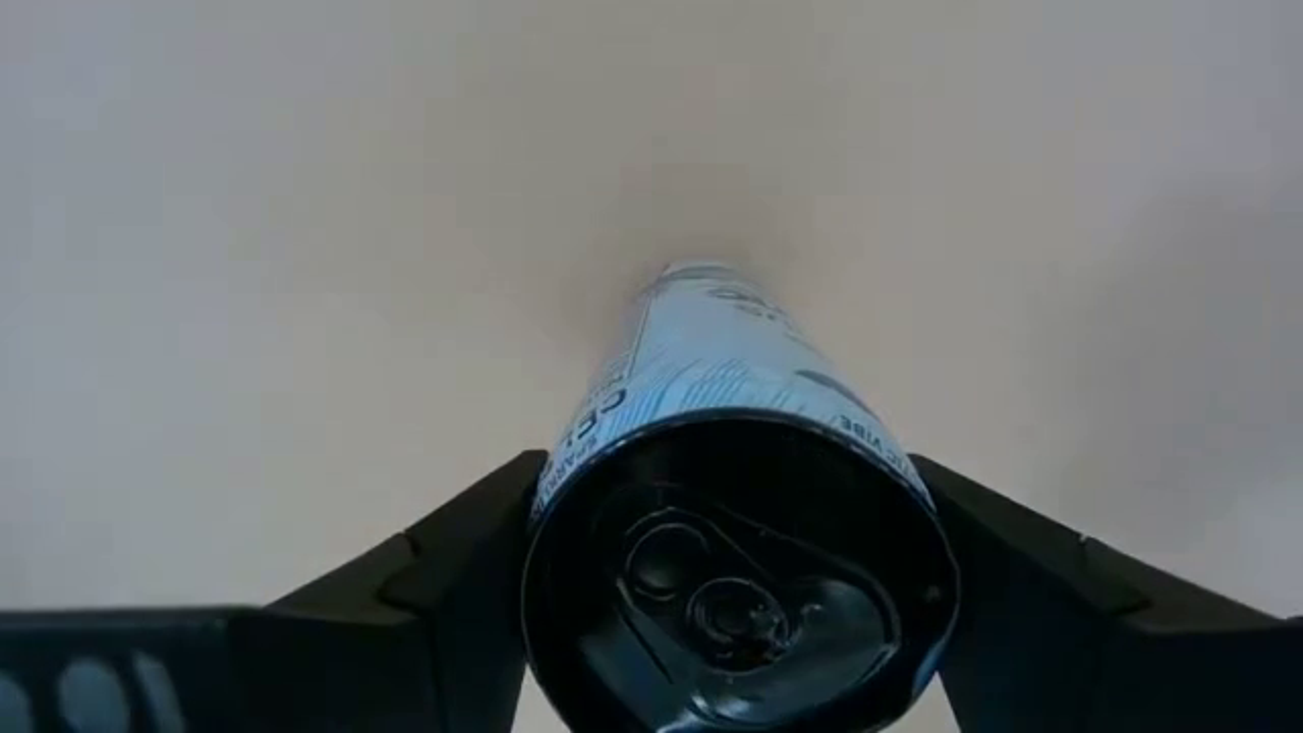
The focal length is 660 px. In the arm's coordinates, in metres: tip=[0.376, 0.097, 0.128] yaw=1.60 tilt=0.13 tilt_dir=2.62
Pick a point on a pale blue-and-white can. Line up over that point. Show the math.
Pale blue-and-white can: at (735, 489)
Where the gripper would land: (724, 481)
Error right in the picture ~ -0.004 m
Error up in the picture ~ 0.010 m
Picture right, in the arm's axes = (cos(yaw), sin(yaw)) = (cos(1.60), sin(1.60)) = (-0.029, 1.000)
Picture up, in the arm's axes = (-sin(yaw), cos(yaw)) = (-1.000, -0.029)
Move = error right * picture right + error up * picture up = -0.004 * (-0.029, 1.000) + 0.010 * (-1.000, -0.029) = (-0.010, -0.004) m
Goal = tip + move = (0.376, 0.097) + (-0.010, -0.004) = (0.366, 0.093) m
Distance to move = sqrt((-0.010)**2 + (-0.004)**2) = 0.011 m
Lined up before the move (within 0.02 m)? 0.011 < 0.02, so yes
